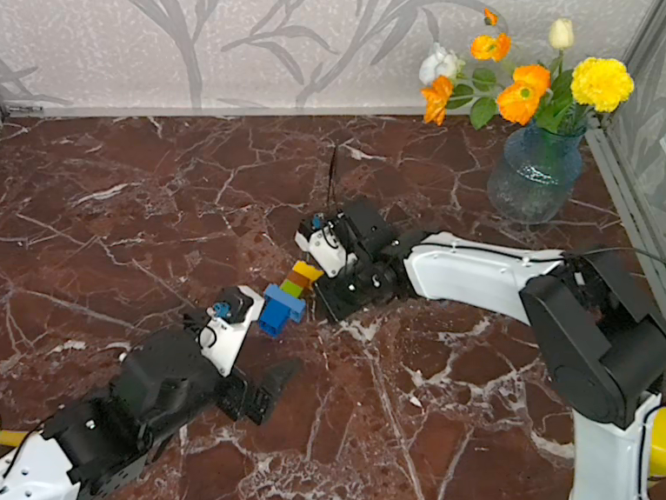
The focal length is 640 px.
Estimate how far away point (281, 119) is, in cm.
122.9
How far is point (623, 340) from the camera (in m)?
0.530
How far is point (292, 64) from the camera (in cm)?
119.3
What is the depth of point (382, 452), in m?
0.840
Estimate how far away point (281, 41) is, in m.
1.154
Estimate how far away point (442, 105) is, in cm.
91.3
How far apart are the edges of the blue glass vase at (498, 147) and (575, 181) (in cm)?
12.5
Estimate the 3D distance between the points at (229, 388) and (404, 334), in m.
0.347
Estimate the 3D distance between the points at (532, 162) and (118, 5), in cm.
72.6
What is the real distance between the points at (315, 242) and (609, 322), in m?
0.422
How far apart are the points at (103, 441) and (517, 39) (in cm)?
94.4
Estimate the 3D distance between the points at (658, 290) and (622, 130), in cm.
35.4
